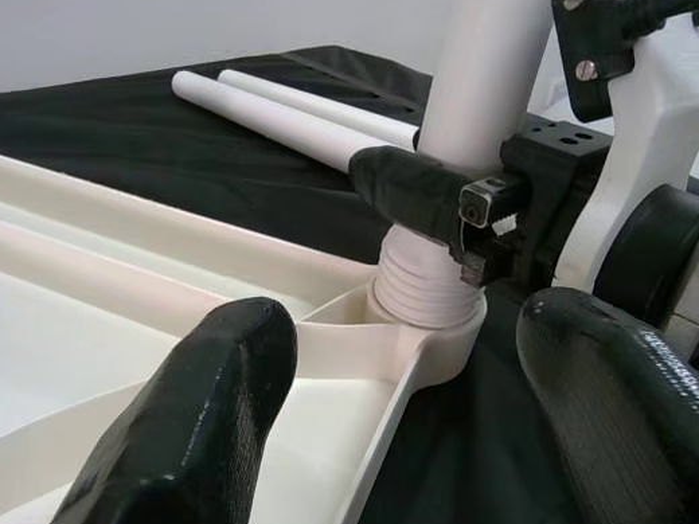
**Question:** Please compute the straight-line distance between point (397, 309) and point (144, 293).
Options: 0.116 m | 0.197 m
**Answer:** 0.116 m

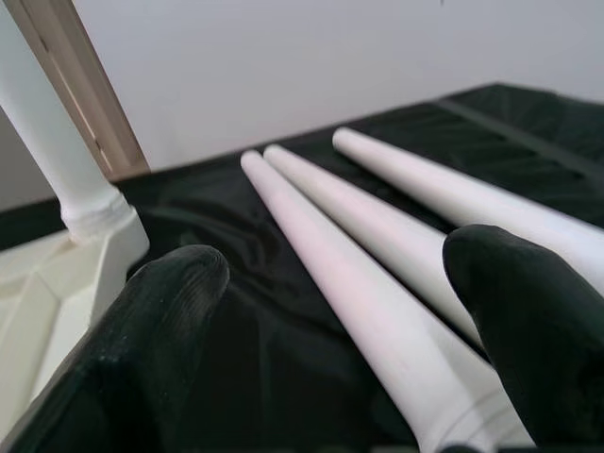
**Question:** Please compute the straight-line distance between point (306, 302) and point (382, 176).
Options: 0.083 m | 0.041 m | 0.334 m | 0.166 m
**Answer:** 0.166 m

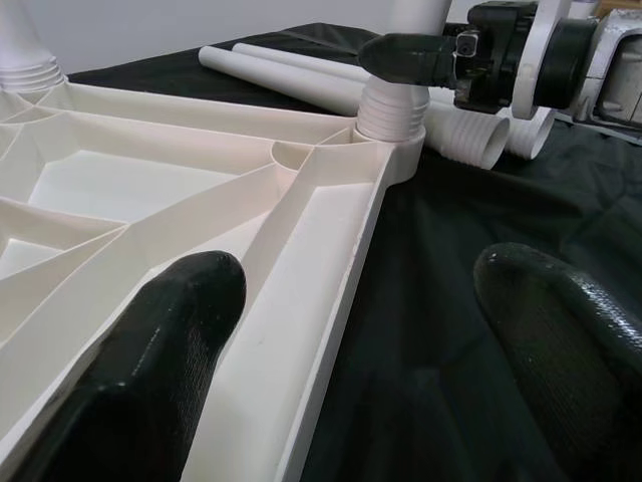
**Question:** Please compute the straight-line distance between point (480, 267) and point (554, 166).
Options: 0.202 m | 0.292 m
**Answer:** 0.292 m

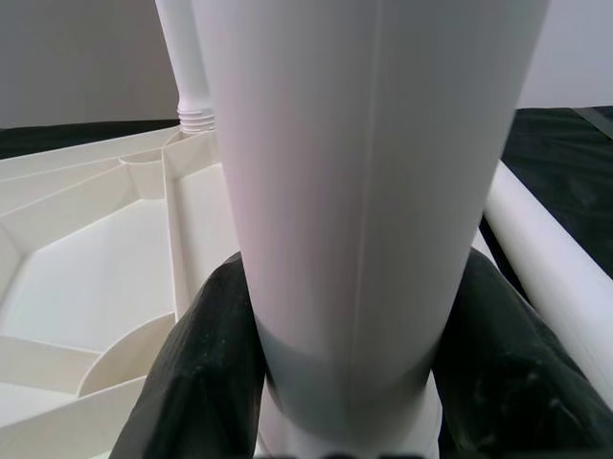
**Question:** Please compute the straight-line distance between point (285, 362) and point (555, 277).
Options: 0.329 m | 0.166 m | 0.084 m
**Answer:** 0.166 m

